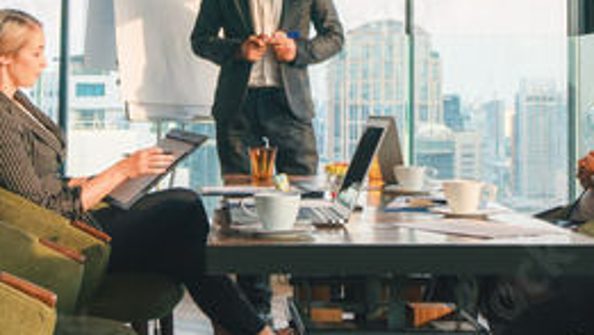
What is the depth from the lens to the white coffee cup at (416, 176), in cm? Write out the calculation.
Edge pixels: (395, 177), (438, 178)
Physical size across the view ≈ 12.0 cm
Size in the image = √((438 − 395)² + (178 − 177)²) = 43 px
Focal length ≈ 1030 px
Depth = focal length × physical size / size in the image = 1030 × 12.0 / 43 = 287.4 cm
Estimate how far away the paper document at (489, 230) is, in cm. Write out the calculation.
Edge pixels: (406, 224), (553, 232)
Physical size across the view ≈ 28.6 cm
Size in the image = √((553 − 406)² + (232 − 224)²) = 147 px
Depth = focal length × physical size / size in the image = 1030 × 28.6 / 147 = 200.4 cm
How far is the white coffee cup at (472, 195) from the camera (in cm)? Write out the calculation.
Edge pixels: (443, 195), (495, 198)
Physical size across the view ≈ 11.5 cm
Size in the image = √((495 − 443)² + (198 − 195)²) = 52 px
Depth = focal length × physical size / size in the image = 1030 × 11.5 / 52 = 227.8 cm
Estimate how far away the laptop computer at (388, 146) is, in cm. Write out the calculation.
Edge pixels: (377, 116), (395, 184)
Physical size across the view ≈ 20.9 cm
Size in the image = √((395 − 377)² + (184 − 116)²) = 70 px
Depth = focal length × physical size / size in the image = 1030 × 20.9 / 70 = 307.5 cm
